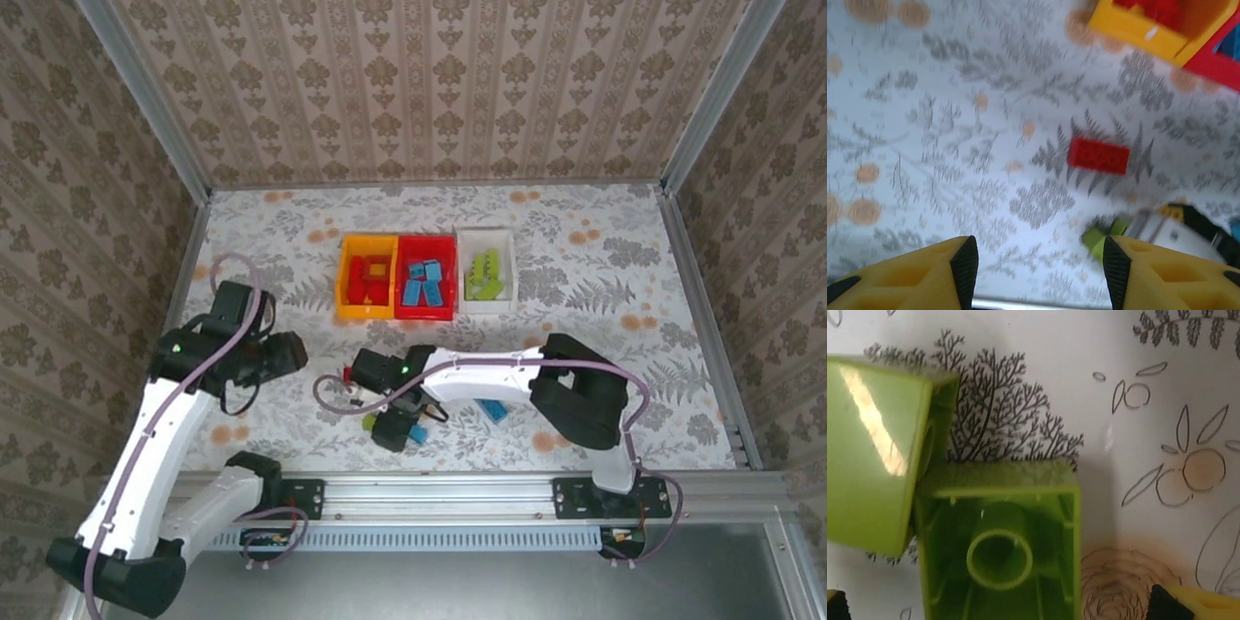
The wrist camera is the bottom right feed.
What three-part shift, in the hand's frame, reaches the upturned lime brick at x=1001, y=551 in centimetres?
right 0.1, then up 1.5, then forward 0.1
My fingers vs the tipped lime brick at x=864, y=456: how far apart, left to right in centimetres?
left 2.3
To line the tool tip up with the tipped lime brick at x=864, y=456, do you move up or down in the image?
up
